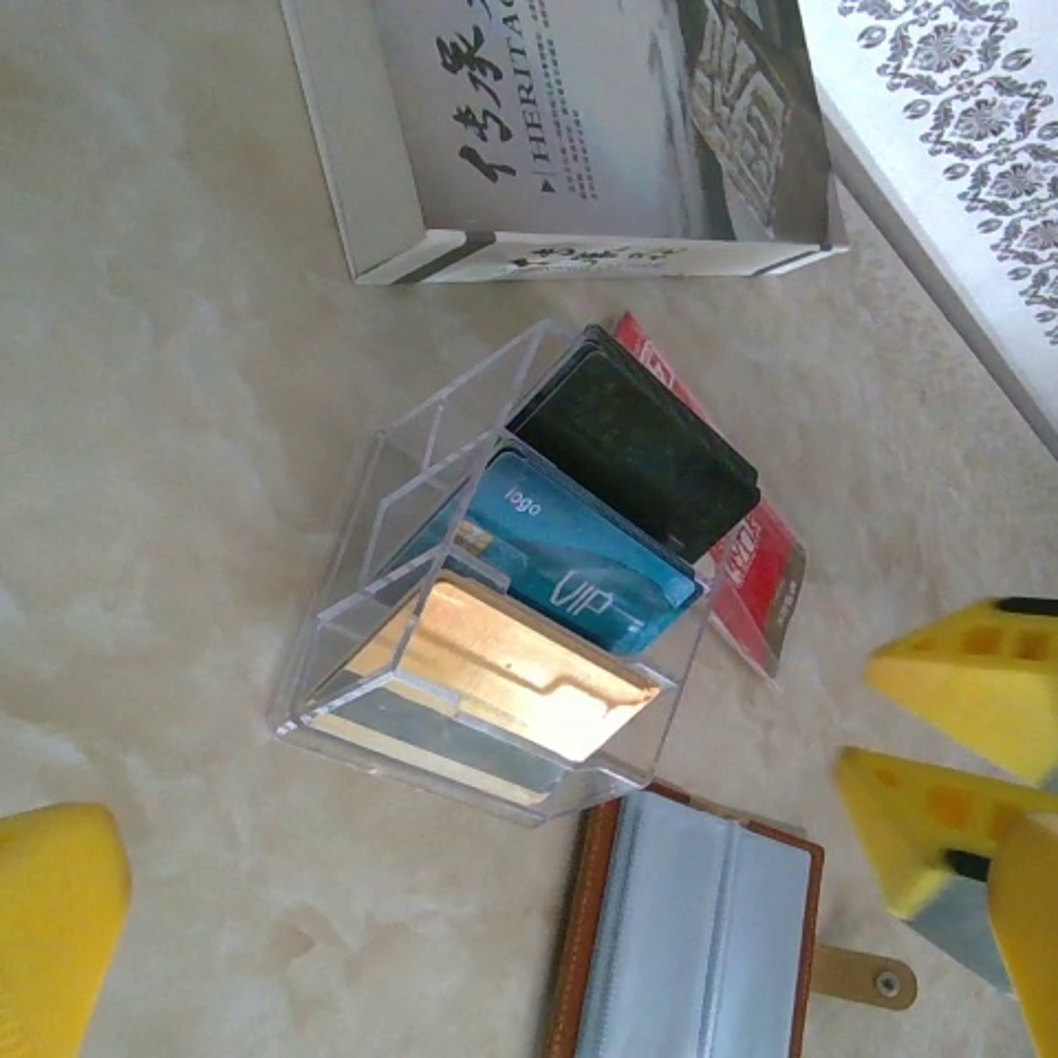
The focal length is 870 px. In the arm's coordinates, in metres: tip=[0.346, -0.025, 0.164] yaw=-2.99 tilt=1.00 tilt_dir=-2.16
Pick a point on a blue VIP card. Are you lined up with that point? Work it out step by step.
Blue VIP card: pixel (580, 567)
Spot straight below the gripper: (75, 785)
Offset right in the image ~ 0.111 m
Offset up in the image ~ 0.059 m
Image right, in the arm's axes = (cos(yaw), sin(yaw)) = (cos(-2.99), sin(-2.99)) = (-0.989, -0.151)
Image up, in the arm's axes = (-sin(yaw), cos(yaw)) = (0.151, -0.989)
Move = offset right * image right + offset up * image up = 0.111 * (-0.989, -0.151) + 0.059 * (0.151, -0.989) = (-0.101, -0.075) m
New position = tip + move = (0.346, -0.025) + (-0.101, -0.075) = (0.245, -0.100) m
Length of the move = sqrt((-0.101)**2 + (-0.075)**2) = 0.126 m
Lined up (within 0.02 m)? 0.126 >= 0.02, so no
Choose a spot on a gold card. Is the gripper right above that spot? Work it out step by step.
Gold card: pixel (527, 677)
Spot straight below the gripper: (75, 785)
Offset right in the image ~ 0.101 m
Offset up in the image ~ 0.028 m
Image right, in the arm's axes = (cos(yaw), sin(yaw)) = (cos(-2.99), sin(-2.99)) = (-0.989, -0.151)
Image up, in the arm's axes = (-sin(yaw), cos(yaw)) = (0.151, -0.989)
Move = offset right * image right + offset up * image up = 0.101 * (-0.989, -0.151) + 0.028 * (0.151, -0.989) = (-0.096, -0.043) m
New position = tip + move = (0.346, -0.025) + (-0.096, -0.043) = (0.250, -0.068) m
Length of the move = sqrt((-0.096)**2 + (-0.043)**2) = 0.105 m
Lined up (within 0.02 m)? 0.105 >= 0.02, so no
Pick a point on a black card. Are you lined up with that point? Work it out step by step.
Black card: pixel (600, 419)
Spot straight below the gripper: (75, 785)
Offset right in the image ~ 0.103 m
Offset up in the image ~ 0.098 m
Image right, in the arm's axes = (cos(yaw), sin(yaw)) = (cos(-2.99), sin(-2.99)) = (-0.989, -0.151)
Image up, in the arm's axes = (-sin(yaw), cos(yaw)) = (0.151, -0.989)
Move = offset right * image right + offset up * image up = 0.103 * (-0.989, -0.151) + 0.098 * (0.151, -0.989) = (-0.087, -0.112) m
New position = tip + move = (0.346, -0.025) + (-0.087, -0.112) = (0.259, -0.137) m
Length of the move = sqrt((-0.087)**2 + (-0.112)**2) = 0.142 m
Lined up (within 0.02 m)? 0.142 >= 0.02, so no
